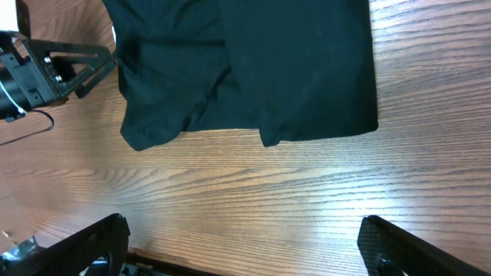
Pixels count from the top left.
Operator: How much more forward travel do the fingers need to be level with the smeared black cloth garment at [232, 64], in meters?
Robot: About 0.205 m along the axis.
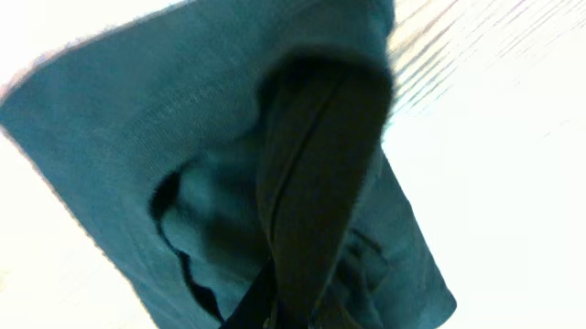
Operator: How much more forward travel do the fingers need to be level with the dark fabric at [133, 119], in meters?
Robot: About 0.076 m along the axis.
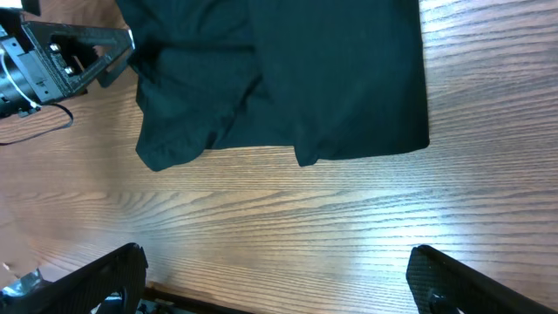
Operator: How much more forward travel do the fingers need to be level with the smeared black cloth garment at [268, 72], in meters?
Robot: About 0.202 m along the axis.
